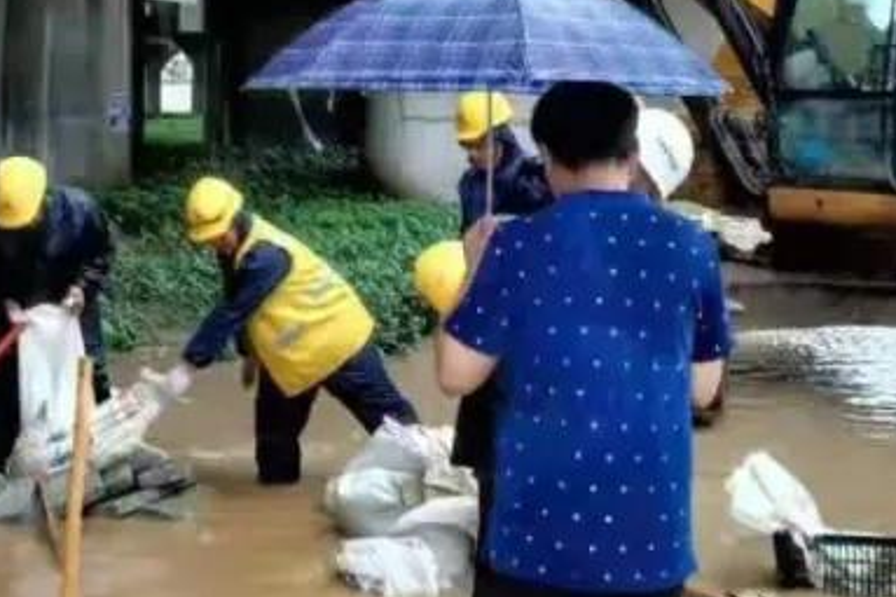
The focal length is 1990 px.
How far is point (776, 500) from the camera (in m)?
6.473
